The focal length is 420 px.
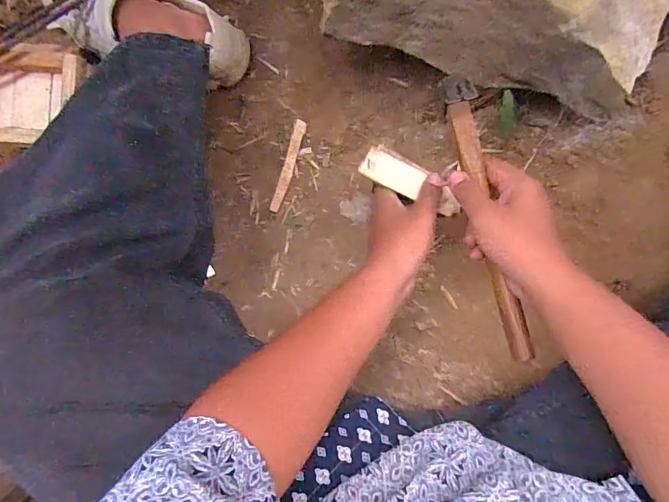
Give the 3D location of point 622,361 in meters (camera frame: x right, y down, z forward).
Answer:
(0.204, 0.078, 0.311)

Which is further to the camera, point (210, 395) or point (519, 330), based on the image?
point (519, 330)

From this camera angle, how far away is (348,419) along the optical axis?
352 mm

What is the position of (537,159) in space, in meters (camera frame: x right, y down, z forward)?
(0.255, -0.116, 0.547)

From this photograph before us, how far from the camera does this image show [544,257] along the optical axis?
0.354 m

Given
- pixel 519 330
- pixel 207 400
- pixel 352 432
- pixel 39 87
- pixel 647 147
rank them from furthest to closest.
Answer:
1. pixel 39 87
2. pixel 647 147
3. pixel 519 330
4. pixel 352 432
5. pixel 207 400

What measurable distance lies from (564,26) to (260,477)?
18.49 inches

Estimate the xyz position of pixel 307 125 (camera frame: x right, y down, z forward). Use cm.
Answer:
(-3.8, -17.7, 59.4)

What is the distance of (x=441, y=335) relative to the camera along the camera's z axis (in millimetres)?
600

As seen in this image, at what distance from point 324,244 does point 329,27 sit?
10.74 inches

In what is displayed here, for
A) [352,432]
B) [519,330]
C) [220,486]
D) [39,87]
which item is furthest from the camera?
[39,87]

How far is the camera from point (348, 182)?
0.590 meters

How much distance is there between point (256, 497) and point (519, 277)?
26.3 cm

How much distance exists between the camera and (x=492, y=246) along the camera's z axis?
37.7 cm

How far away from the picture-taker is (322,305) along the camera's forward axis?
0.356m

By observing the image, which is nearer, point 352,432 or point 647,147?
point 352,432

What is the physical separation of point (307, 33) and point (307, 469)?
0.547m

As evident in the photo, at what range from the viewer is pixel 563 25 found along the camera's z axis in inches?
16.39

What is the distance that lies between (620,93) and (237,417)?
483 mm

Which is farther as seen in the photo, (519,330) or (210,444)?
(519,330)

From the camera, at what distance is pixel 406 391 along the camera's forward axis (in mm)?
606

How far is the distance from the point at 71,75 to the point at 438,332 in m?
0.608

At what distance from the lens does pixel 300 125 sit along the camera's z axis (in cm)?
58.7
